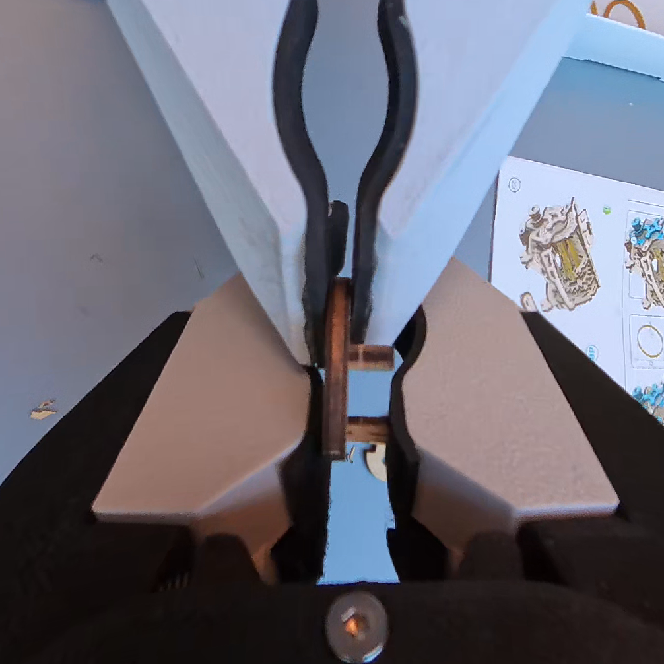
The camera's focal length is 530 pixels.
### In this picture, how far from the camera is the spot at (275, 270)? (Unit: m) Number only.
0.069

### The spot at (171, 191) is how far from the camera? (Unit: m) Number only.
0.173

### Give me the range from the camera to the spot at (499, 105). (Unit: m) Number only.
0.056

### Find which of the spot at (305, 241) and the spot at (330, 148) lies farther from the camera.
spot at (330, 148)

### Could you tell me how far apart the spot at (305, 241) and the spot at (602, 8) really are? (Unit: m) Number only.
0.253

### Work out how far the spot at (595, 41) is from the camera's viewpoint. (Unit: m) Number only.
0.203

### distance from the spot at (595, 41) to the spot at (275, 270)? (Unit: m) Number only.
0.215

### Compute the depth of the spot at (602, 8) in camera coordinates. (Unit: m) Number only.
0.225

